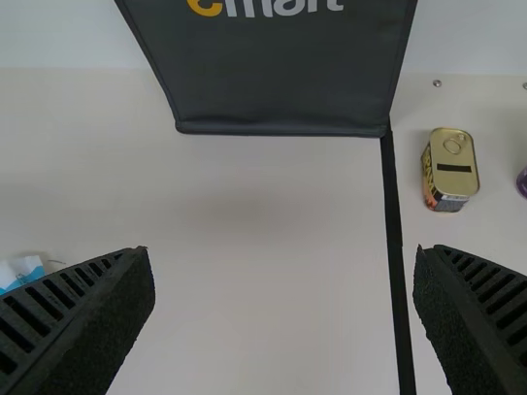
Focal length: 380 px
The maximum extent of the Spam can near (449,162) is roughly 11.0cm.
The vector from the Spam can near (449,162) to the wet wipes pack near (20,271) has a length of 53.9cm.
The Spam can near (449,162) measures 6.4cm across.
